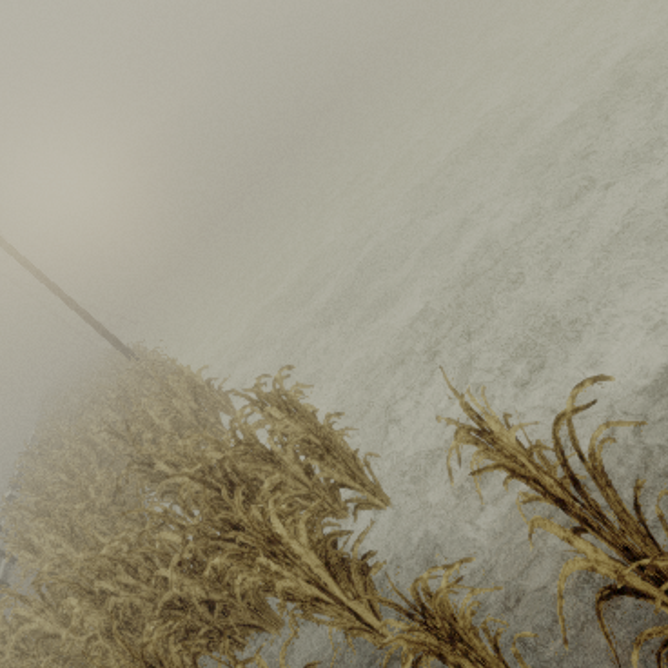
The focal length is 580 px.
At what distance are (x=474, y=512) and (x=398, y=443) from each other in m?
2.01

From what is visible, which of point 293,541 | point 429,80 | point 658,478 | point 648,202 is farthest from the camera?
point 429,80

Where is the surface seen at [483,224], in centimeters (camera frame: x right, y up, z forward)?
(273, 201, 1012)

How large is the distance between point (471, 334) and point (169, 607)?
15.2ft

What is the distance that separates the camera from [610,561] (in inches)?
115

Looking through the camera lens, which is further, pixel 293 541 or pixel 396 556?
pixel 396 556

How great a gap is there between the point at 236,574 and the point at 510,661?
2379 mm

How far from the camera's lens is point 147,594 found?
7264mm

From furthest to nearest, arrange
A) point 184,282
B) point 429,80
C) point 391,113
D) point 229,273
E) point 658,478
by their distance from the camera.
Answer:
1. point 184,282
2. point 229,273
3. point 391,113
4. point 429,80
5. point 658,478

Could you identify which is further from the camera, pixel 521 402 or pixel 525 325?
pixel 525 325

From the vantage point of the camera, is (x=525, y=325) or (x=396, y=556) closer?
(x=396, y=556)

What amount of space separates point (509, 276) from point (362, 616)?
15.6ft

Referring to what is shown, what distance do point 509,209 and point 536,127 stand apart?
3.02m

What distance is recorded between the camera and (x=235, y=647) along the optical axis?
720 cm

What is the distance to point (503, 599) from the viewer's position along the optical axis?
481 cm

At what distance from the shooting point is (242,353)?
17.7 m

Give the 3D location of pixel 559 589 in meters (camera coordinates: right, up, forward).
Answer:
(1.01, -1.10, 2.67)

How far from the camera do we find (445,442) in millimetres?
6812

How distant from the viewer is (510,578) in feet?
16.0
